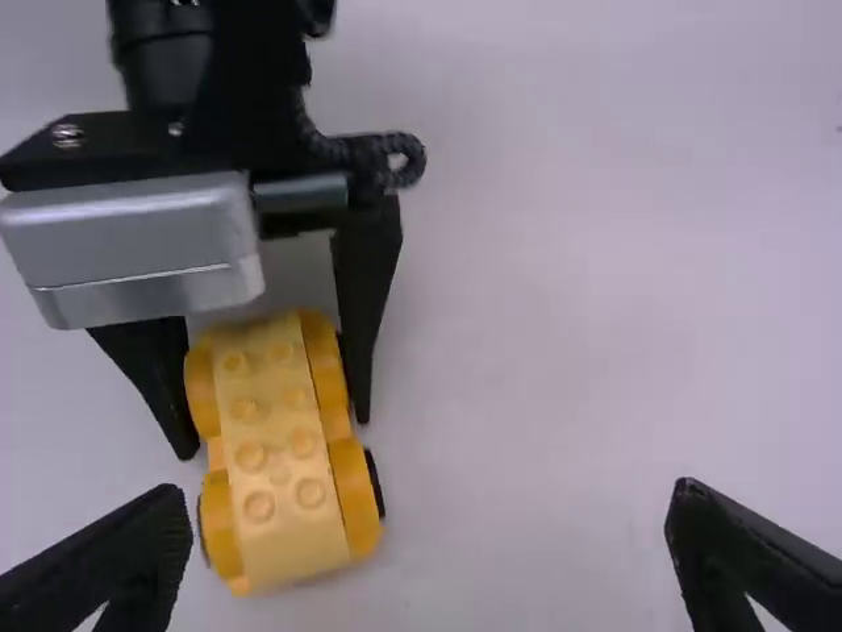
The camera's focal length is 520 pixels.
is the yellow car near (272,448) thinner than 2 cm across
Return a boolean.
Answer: false
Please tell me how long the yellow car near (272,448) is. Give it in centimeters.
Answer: 8.6 cm
